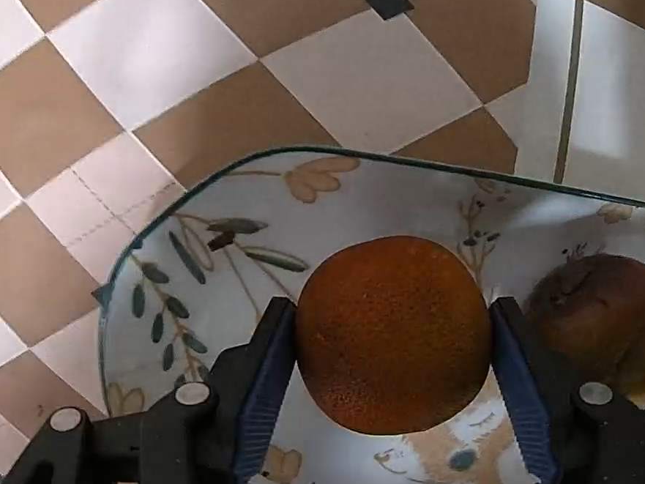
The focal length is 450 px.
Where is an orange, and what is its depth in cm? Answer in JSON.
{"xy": [393, 335], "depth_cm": 9.6}
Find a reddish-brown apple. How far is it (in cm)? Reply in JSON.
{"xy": [605, 321], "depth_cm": 12.2}
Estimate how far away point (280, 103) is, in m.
0.14
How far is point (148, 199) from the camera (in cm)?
13.7
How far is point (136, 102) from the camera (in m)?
0.13
